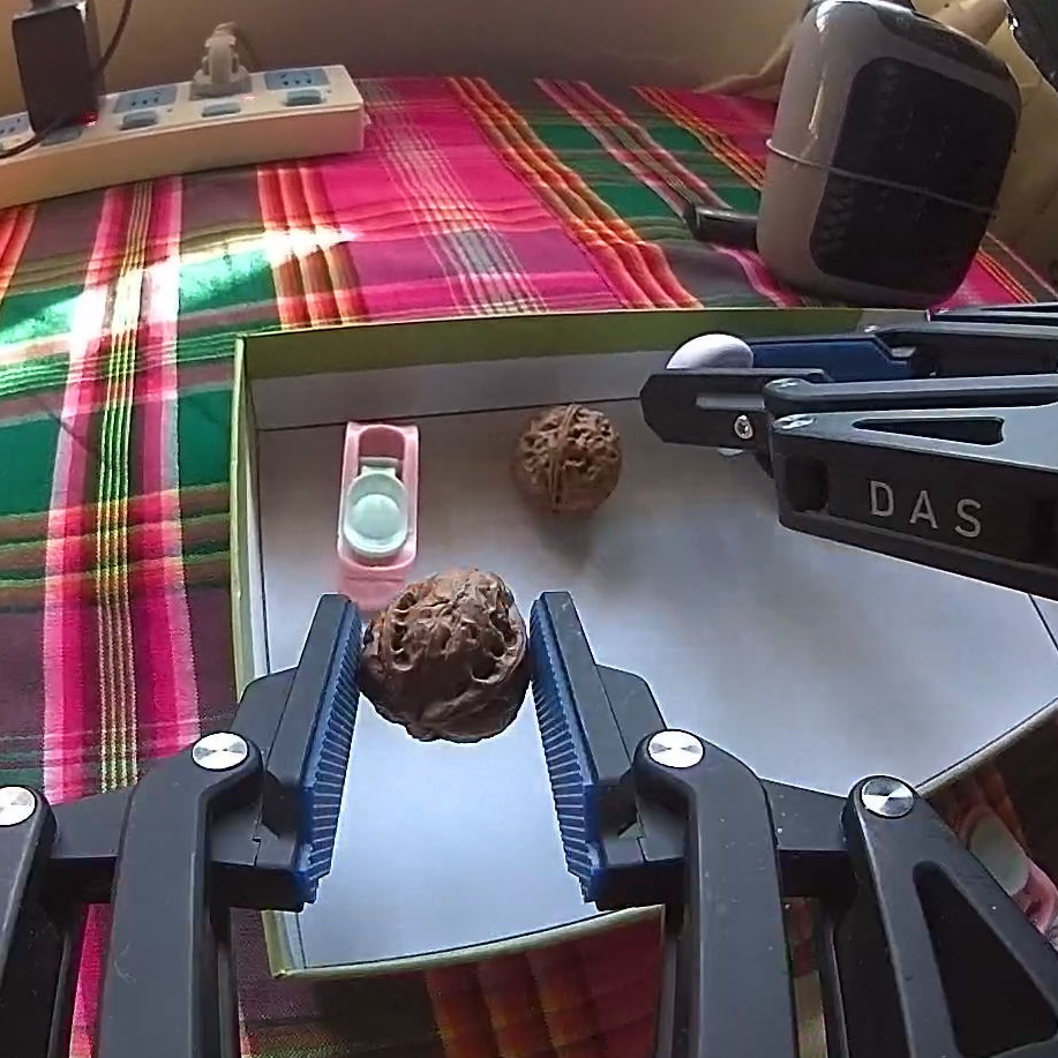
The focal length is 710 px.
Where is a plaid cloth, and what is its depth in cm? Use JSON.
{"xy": [39, 366], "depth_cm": 21.6}
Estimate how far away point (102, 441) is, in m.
0.196
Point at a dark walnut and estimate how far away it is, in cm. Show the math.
Location: (445, 666)
Opposite edges: (444, 573), (444, 741)
Size in pixels = 741 - 573 = 168 px
Physical size ~ 2.7 cm
Distance from the camera = focal length * physical size / size in pixels = 710 * 2.7 / 168 = 11.4 cm
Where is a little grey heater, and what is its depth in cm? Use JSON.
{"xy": [887, 158], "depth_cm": 22.7}
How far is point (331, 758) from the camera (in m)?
0.086
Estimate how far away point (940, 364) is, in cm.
14.8
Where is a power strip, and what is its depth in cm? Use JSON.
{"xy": [166, 135], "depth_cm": 30.0}
